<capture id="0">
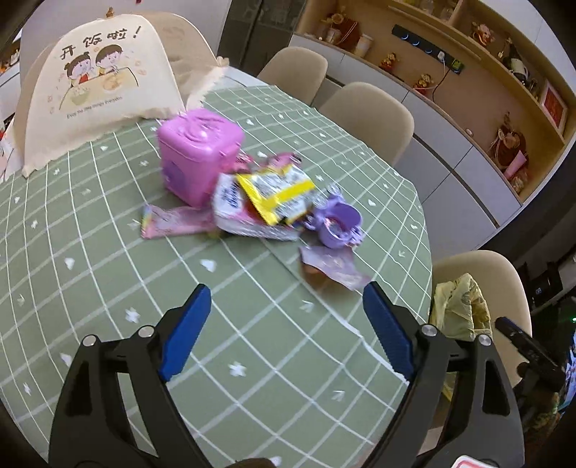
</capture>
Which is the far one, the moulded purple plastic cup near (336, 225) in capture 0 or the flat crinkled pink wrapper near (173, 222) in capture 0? the moulded purple plastic cup
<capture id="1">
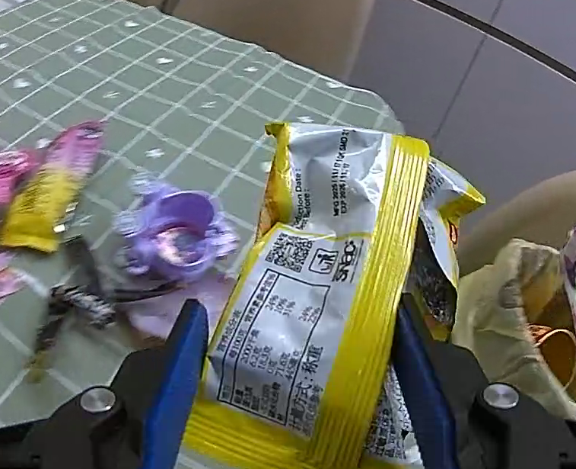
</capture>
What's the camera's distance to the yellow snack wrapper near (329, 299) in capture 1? Around 11.2 cm.
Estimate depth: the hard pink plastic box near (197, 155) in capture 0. I'd say 19.4 cm.
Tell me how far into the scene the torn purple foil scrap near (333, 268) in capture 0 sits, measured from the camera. I'd estimate 26.9 cm.
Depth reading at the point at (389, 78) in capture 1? I'd say 117.8 cm.
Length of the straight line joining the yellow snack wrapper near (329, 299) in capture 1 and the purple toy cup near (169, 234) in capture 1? It comes to 22.7 cm.
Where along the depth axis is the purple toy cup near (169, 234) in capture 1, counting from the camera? I'd estimate 31.8 cm.
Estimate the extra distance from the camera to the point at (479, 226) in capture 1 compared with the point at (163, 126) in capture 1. The gap is 9.6 cm.
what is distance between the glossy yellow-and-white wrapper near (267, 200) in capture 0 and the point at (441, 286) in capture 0 About 33.5 cm.
